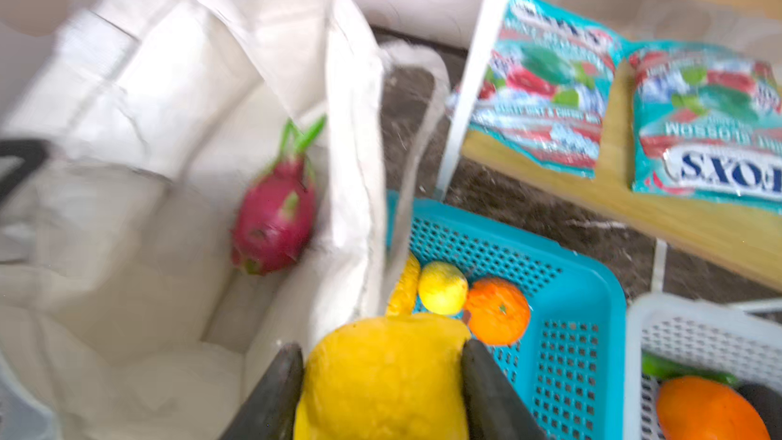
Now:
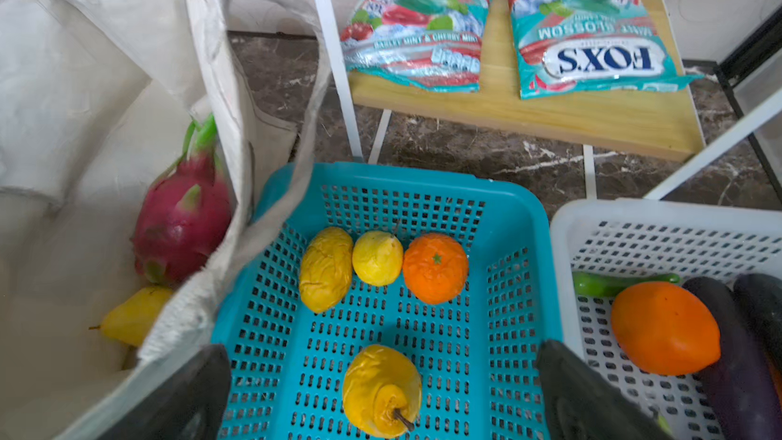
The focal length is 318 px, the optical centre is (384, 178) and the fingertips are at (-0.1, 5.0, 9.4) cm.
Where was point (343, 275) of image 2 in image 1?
[410, 301]
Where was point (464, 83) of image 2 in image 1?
[578, 166]
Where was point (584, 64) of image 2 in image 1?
[709, 173]
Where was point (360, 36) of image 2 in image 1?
[482, 95]
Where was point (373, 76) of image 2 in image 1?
[485, 136]
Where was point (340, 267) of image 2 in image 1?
[409, 293]
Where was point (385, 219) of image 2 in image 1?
[456, 255]
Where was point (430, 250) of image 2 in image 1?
[497, 298]
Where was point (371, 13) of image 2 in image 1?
[496, 71]
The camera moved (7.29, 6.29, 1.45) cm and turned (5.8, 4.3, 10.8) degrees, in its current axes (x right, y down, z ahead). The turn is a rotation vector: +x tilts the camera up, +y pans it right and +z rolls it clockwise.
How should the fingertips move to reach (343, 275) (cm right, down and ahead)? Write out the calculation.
Match in image 1: (410, 301)
Lens distortion: small
Corrected for the turn = (410, 301) rotated by (-5.8, -4.3, -10.8) degrees = (413, 333)
Parallax in x = 413 - 343 = 70 px
Pixels from centre = 413 - 384 = 29 px
Depth = (focal length · move right - pixels from centre · move ahead) / parallax = (318 · 7.29 - 29 · 1.45) / 70 = (2318.22 - 42.05) / 70 = 2276.17 / 70 = 32.5 cm
Right of the camera ≈ -4.2 cm
Down from the camera ≈ 9.4 cm
From the fingertips = (right, down, depth) - fingertips = (-4.2, 9.4, 32.5) - (-0.1, 5.0, 9.4) = (-4.1, 4.4, 23.1) cm
Is that point where the fingertips would close? no
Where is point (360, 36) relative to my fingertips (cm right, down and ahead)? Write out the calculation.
Match in image 1: (482, 95)
Lens distortion: small
Corrected for the turn = (482, 95) rotated by (-5.8, -4.3, -10.8) degrees = (441, 116)
Parallax in x = 441 - 360 = 81 px
Pixels from centre = 441 - 384 = 57 px
Depth = (focal length · move right - pixels from centre · move ahead) / parallax = (318 · 7.29 - 57 · 1.45) / 81 = (2318.22 - 82.65) / 81 = 2235.57 / 81 = 27.6 cm
Right of the camera ≈ -2.1 cm
Down from the camera ≈ -11.6 cm
From the fingertips = (right, down, depth) - fingertips = (-2.1, -11.6, 27.6) - (-0.1, 5.0, 9.4) = (-2.0, -16.6, 18.2) cm
Is that point where the fingertips would close? no
